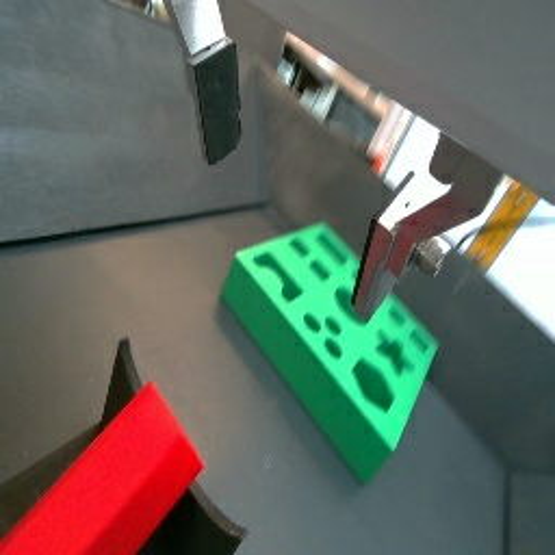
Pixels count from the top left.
### How far is pixel (491, 458) from where the picture was taken? I need it in cm. Digits only.
48.2

### What's the distance to pixel (135, 27) from the camera position? I need it in cm. Digits only.
43.7

### Give me the depth of pixel (341, 397). I need it in cm. Digits only.
34.3

### Estimate depth: pixel (157, 302). I need it in cm. Digits only.
36.2

### What's farther from the viewpoint: pixel (198, 300) or pixel (144, 471)?
pixel (198, 300)

### Estimate the camera's range to pixel (278, 178). I need it in cm. Digits only.
63.0

### Straight-line distance, pixel (144, 471) to pixel (341, 397)? I need it in cm. Digits only.
22.4

### Now find how far pixel (157, 302) is from pixel (491, 458). I need it in cm. Digits only.
48.7

